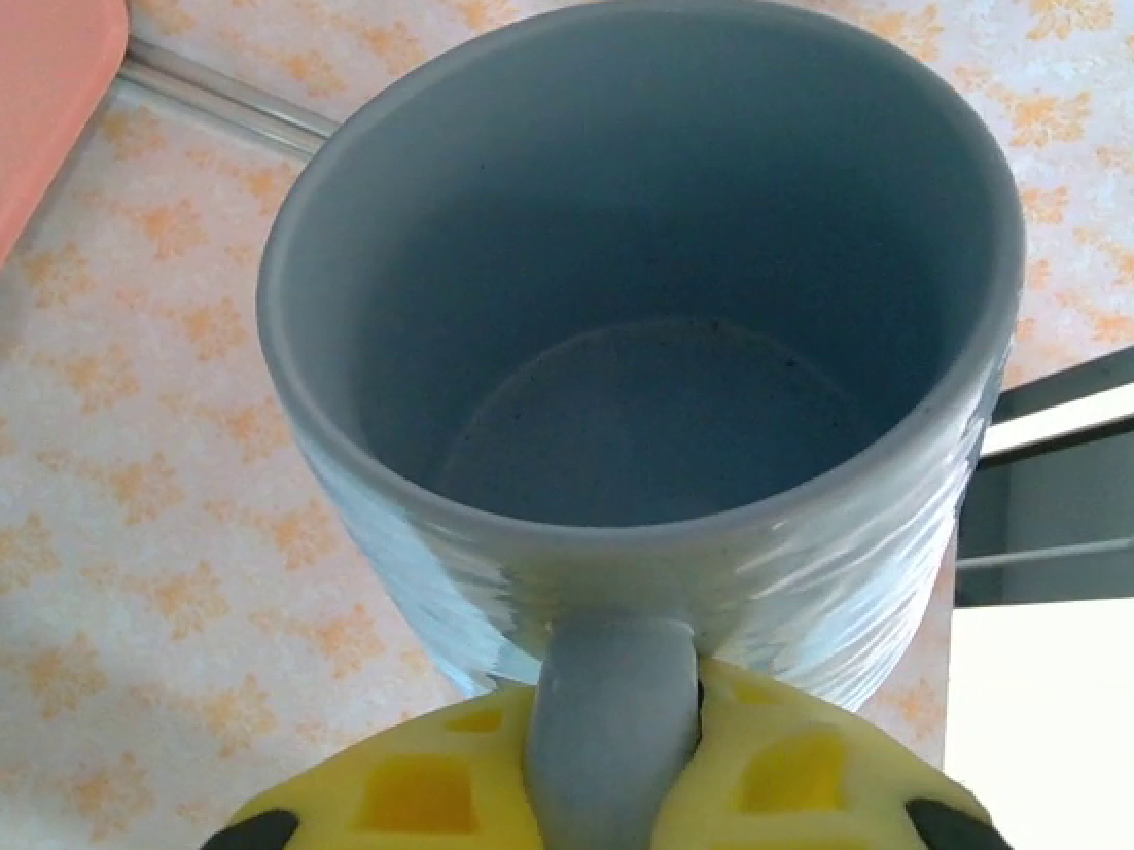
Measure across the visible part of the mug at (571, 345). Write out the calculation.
True size ≈ 8.4 cm
Endpoints: (260, 335), (1003, 359)
Size in the image = √((1003 − 260)² + (359 − 335)²) = 743 px
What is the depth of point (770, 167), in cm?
12.7
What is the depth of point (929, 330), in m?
0.11
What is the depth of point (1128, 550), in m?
2.58
